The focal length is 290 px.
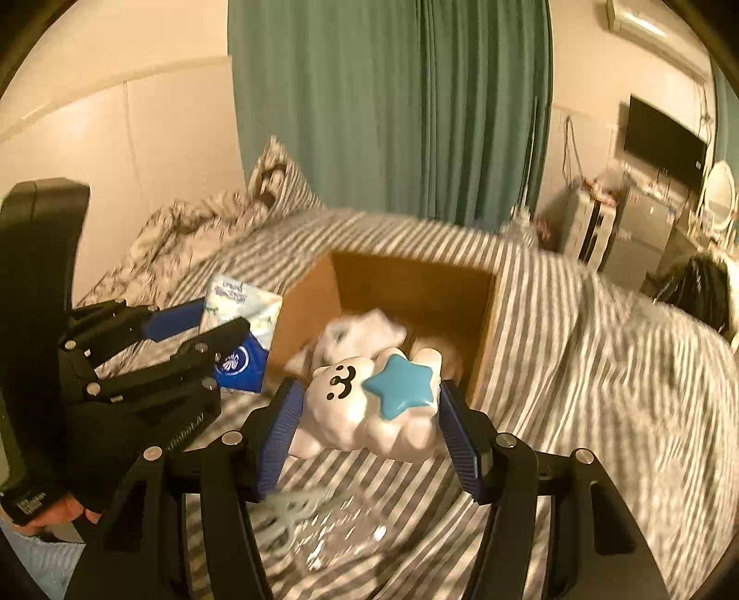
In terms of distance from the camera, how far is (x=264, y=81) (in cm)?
68.3

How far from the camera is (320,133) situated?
101.9cm

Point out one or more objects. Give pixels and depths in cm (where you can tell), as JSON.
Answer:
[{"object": "open brown cardboard box", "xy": [485, 332]}, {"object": "grey-and-white checked duvet", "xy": [577, 322], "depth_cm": 35.1}, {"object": "crumpled floral black-and-white quilt", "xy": [184, 235]}]

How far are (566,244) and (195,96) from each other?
1890 millimetres

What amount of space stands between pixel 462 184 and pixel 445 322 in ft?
6.599

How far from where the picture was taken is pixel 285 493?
240 millimetres

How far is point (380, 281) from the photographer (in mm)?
379

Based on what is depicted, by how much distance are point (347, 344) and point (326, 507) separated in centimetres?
17.4

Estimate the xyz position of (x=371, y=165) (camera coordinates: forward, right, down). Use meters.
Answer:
(1.408, 0.013, -0.783)

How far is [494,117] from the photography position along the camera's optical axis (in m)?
1.548

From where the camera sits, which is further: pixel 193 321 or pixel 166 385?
pixel 193 321

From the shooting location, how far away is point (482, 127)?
164.6 centimetres

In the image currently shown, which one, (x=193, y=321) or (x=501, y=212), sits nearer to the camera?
(x=193, y=321)

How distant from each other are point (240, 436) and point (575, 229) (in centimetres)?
183.1

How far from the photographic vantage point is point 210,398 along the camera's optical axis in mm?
103

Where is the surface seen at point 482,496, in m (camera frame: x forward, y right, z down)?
(0.060, 0.030, 0.050)

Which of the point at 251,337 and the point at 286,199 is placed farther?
the point at 286,199

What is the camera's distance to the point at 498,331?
36.6 centimetres
